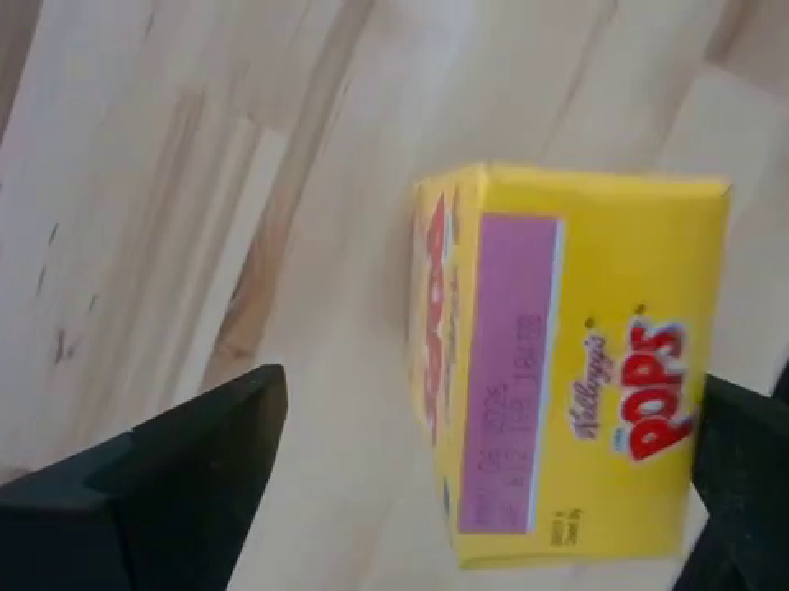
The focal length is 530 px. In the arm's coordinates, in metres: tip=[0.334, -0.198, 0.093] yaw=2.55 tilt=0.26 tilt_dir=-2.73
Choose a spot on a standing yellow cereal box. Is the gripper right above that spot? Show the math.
Standing yellow cereal box: pixel (572, 370)
Going straight down, the gripper lands at: (483, 393)
Offset right in the picture ≈ 0.008 m
Offset up in the picture ≈ 0.011 m
Picture right, in the arm's axes = (cos(yaw), sin(yaw)) = (cos(2.55), sin(2.55)) = (-0.830, 0.558)
Picture up, in the arm's axes = (-sin(yaw), cos(yaw)) = (-0.558, -0.830)
Move = offset right * picture right + offset up * picture up = 0.008 * (-0.830, 0.558) + 0.011 * (-0.558, -0.830) = (-0.013, -0.005) m
New position = tip + move = (0.334, -0.198) + (-0.013, -0.005) = (0.321, -0.203) m
Distance to move = sqrt((-0.013)^2 + (-0.005)^2) = 0.014 m
Lined up (within 0.02 m)? 0.014 < 0.02, so yes
